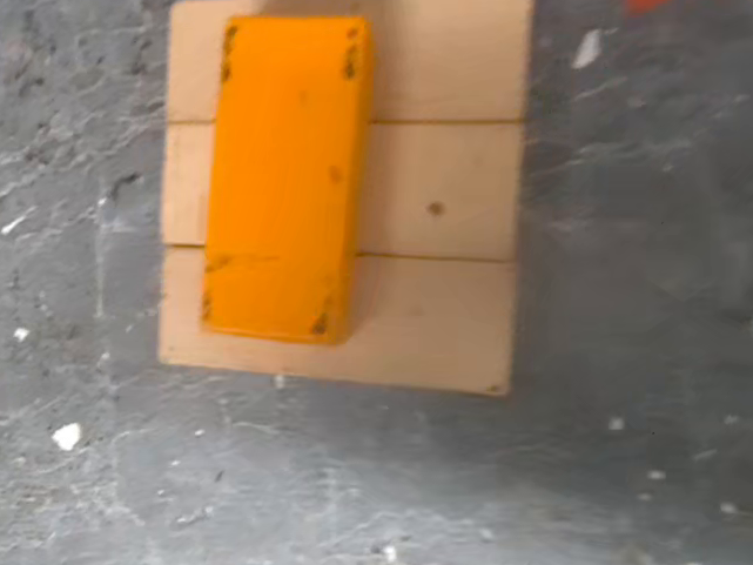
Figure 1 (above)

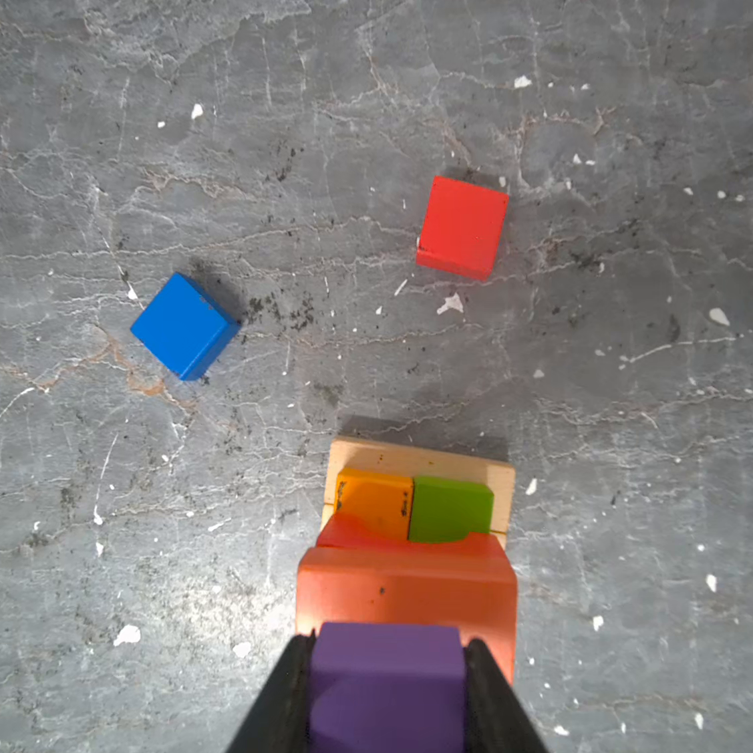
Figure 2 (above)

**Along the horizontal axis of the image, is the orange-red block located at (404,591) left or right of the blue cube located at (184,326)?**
right

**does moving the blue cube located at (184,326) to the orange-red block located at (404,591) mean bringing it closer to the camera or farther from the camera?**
closer

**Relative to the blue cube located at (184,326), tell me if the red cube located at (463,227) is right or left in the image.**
right

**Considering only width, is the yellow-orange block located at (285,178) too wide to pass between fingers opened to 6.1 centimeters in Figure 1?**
no

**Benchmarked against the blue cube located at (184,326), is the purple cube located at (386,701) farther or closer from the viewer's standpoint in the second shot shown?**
closer

